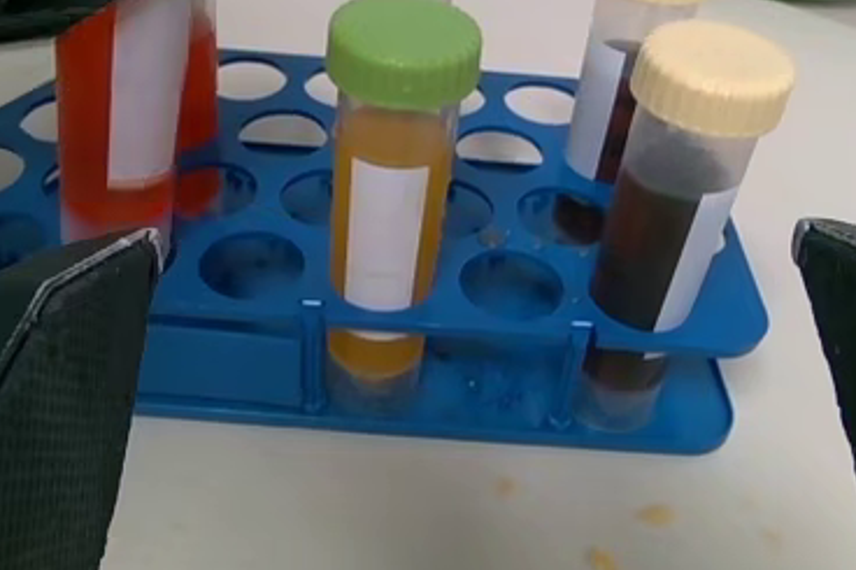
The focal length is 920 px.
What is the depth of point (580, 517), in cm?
23.5
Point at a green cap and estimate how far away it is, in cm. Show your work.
Location: (401, 52)
Edge pixels: (329, 47), (480, 58)
Span in the image = √((480 − 329)² + (58 − 47)²) = 151 px
Physical span ≈ 3.2 cm
Distance from the camera = focal length × physical span / span in the image = 920 × 3.2 / 151 = 19.5 cm
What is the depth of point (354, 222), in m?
0.22
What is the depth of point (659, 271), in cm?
21.9
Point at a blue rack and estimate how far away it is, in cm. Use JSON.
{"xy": [247, 305], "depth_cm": 22.7}
